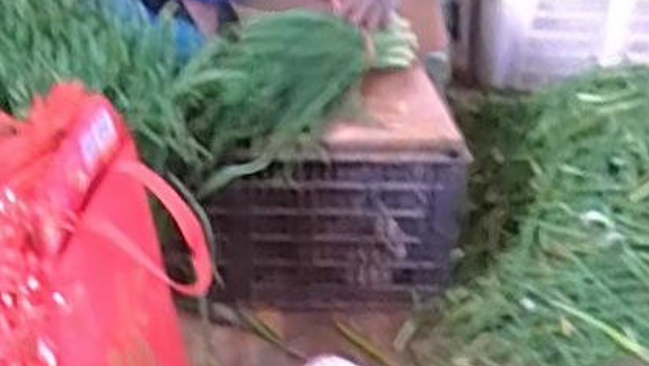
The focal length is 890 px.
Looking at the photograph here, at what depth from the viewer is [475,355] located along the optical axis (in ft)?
4.042

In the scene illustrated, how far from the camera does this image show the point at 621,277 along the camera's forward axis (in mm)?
1274

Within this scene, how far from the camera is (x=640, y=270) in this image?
4.145 ft

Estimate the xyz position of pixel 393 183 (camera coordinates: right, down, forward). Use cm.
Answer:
(9.7, 0.0, 125.4)

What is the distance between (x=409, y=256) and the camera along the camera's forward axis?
1.311 m

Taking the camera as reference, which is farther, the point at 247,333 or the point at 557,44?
the point at 557,44

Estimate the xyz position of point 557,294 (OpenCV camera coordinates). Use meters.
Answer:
(0.338, 0.163, 1.301)

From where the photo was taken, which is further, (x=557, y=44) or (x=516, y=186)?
(x=557, y=44)

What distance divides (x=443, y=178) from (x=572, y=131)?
28.6 centimetres

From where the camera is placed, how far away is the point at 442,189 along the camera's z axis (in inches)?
49.57

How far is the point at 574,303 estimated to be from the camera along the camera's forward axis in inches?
50.47

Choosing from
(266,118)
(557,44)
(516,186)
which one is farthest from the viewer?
(557,44)

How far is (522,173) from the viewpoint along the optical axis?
1.453m

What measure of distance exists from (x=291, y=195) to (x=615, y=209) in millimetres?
475

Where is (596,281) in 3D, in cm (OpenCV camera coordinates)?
(39.0, 14.3, 128.6)

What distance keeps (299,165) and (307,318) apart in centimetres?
24.7

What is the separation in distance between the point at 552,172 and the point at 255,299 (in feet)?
1.664

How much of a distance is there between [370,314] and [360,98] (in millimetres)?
333

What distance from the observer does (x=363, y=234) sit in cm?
129.0

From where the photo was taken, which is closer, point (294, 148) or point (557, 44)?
point (294, 148)

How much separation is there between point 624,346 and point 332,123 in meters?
0.507

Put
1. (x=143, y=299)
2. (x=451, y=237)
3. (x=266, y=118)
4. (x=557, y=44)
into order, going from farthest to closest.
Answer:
(x=557, y=44) → (x=451, y=237) → (x=266, y=118) → (x=143, y=299)

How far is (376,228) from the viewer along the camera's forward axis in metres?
1.281
